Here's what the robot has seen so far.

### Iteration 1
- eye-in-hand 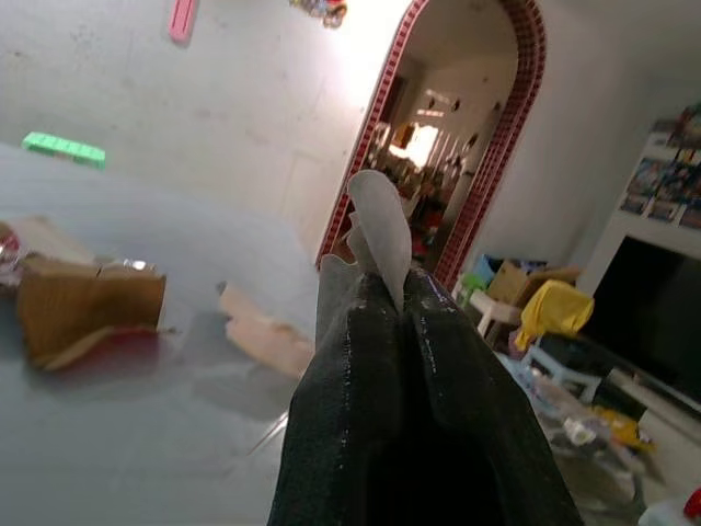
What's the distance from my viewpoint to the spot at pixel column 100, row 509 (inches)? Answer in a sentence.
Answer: It's roughly 8 in from the lens.
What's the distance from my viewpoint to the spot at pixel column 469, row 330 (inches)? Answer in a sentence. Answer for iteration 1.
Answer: It's roughly 3 in from the lens.
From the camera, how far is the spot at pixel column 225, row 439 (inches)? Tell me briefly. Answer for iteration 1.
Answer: Somewhere near 11 in.

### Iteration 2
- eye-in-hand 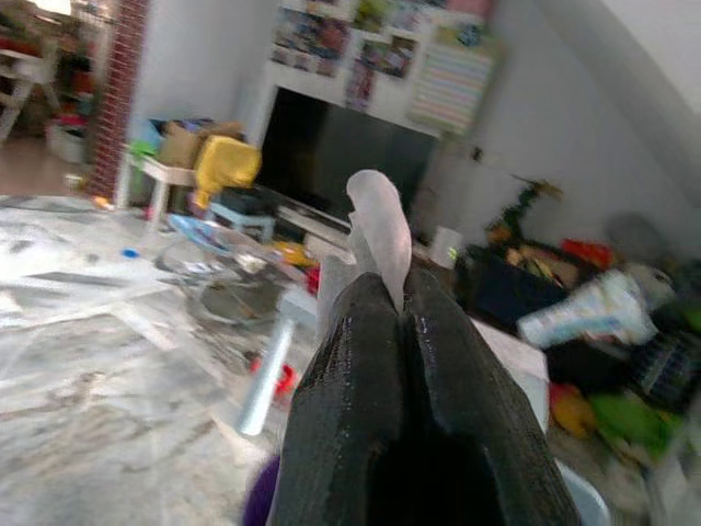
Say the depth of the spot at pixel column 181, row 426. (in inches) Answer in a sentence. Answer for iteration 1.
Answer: It's about 11 in away.
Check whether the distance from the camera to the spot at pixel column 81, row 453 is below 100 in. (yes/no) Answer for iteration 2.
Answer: Yes.
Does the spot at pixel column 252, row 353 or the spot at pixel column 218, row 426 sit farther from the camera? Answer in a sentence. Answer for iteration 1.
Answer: The spot at pixel column 252, row 353 sits farther back.
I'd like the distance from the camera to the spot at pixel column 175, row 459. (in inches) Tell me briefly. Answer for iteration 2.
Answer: 45 in, roughly.
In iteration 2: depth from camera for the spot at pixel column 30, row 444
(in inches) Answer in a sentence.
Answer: The spot at pixel column 30, row 444 sits about 41 in away.
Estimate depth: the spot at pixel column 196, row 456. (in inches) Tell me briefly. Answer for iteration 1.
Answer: Around 10 in.
